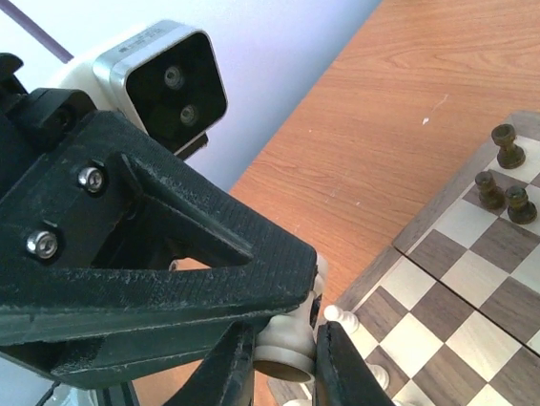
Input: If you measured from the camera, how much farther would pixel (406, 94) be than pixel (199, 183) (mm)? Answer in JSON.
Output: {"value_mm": 308}
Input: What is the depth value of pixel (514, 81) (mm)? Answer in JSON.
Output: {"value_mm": 327}
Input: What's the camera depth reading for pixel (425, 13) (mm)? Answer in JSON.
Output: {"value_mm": 477}
